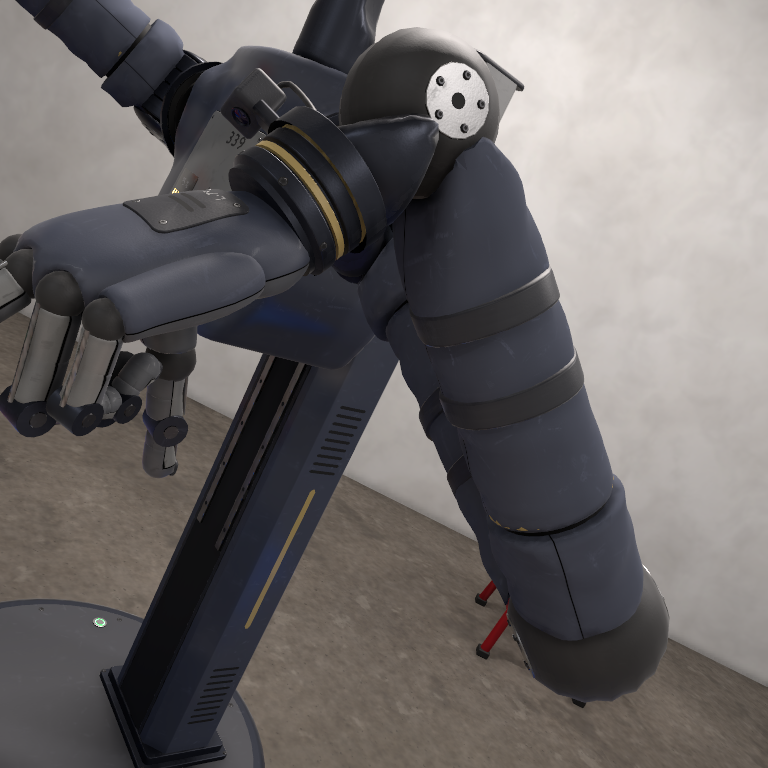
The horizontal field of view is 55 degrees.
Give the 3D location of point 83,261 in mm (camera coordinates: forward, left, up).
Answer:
(251, 103, 42)

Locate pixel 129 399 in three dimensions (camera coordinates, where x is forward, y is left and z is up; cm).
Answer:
(27.3, 9.5, -0.6)

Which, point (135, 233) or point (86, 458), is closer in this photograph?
point (135, 233)

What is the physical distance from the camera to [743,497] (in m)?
2.760

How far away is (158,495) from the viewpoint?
212.5cm

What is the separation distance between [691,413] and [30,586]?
7.376 feet

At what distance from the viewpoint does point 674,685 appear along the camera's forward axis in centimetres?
252.6

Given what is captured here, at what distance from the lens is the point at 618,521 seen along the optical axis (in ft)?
1.236

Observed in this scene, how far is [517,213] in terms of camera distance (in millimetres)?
325

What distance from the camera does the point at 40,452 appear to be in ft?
6.722

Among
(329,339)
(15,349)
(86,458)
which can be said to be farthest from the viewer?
(15,349)

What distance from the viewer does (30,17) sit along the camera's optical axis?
2.707m

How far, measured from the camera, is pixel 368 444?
9.463 ft

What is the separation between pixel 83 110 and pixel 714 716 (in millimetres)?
3111

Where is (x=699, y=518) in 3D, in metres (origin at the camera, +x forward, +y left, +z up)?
(2.794, -1.205, -0.514)

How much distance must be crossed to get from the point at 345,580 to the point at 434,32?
199.7 centimetres

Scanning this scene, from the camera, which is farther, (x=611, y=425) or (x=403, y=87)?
(x=611, y=425)

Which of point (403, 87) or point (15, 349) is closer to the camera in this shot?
point (403, 87)

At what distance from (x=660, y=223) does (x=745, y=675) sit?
1.807 m

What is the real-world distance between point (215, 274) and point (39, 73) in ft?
9.799

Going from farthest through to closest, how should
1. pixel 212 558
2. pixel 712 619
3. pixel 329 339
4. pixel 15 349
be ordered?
pixel 712 619 → pixel 15 349 → pixel 212 558 → pixel 329 339

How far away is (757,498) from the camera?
9.037ft

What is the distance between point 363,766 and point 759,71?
2.459 metres
